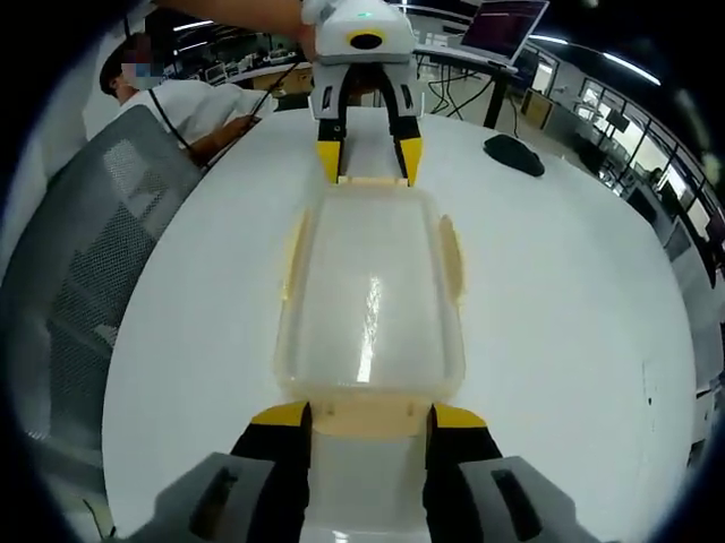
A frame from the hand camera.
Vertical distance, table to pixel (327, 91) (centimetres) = 8.9
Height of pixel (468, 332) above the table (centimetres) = 0.0
